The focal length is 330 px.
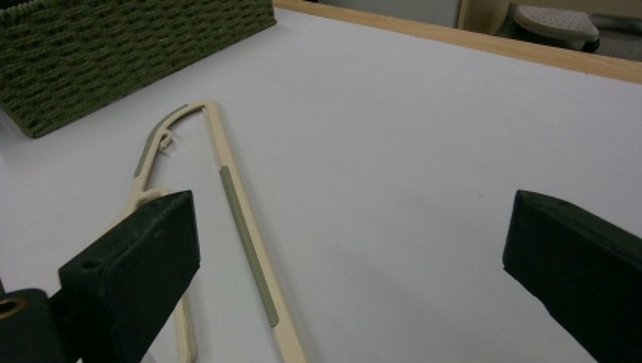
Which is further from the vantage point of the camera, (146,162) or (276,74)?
(276,74)

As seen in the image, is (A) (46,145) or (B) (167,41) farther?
(B) (167,41)

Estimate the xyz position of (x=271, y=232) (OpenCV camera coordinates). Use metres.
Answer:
(-0.036, 0.038, 0.243)

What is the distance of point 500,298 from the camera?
0.624 ft

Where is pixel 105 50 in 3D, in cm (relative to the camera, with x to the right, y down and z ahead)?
(-24.9, -15.1, 37.7)

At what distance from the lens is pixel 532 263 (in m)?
0.08

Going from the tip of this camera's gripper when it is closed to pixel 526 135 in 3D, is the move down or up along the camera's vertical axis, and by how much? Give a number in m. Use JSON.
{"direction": "up", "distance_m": 0.047}

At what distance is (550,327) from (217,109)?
1.124 feet

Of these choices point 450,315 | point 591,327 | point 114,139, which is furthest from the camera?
point 114,139

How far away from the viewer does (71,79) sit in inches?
14.43

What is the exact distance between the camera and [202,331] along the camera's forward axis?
0.20 metres

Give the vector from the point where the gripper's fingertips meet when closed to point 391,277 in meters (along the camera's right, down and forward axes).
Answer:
(0.036, 0.054, 0.095)

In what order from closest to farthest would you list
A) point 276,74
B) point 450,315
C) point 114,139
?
point 450,315 < point 114,139 < point 276,74

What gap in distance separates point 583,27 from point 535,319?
1831mm

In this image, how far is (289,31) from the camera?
511 millimetres

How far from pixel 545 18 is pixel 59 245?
6.526 ft

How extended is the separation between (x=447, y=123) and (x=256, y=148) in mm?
182

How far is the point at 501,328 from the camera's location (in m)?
0.18

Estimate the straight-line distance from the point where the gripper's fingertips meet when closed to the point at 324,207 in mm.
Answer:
142

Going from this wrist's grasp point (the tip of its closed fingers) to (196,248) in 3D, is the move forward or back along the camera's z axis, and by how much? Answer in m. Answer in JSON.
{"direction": "back", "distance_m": 0.024}

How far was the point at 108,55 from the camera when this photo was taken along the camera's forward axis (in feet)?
1.25

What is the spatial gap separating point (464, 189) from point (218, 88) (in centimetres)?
30.6

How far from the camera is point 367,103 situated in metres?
0.35

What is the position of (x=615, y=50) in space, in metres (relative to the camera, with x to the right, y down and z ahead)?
(1.356, -0.600, 1.505)

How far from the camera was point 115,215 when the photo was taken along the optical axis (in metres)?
0.27

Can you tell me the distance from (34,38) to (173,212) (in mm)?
391
